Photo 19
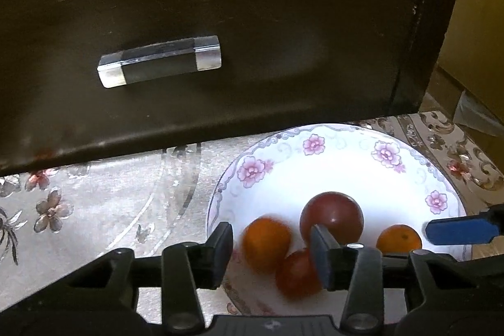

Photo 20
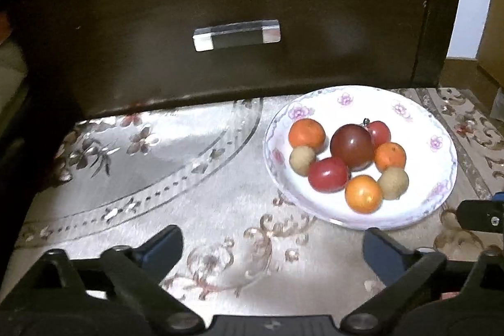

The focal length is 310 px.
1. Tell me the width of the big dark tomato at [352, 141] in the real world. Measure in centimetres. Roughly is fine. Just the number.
4
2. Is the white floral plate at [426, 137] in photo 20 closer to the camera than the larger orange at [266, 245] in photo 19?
no
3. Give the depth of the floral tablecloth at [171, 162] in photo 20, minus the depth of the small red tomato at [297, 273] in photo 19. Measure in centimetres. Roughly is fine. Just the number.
14
